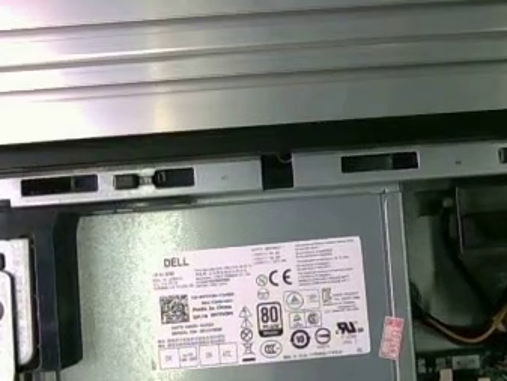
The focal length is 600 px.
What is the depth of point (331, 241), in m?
0.216
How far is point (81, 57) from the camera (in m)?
0.379
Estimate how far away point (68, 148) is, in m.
0.204
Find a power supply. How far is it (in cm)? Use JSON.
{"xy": [218, 313], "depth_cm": 21.5}
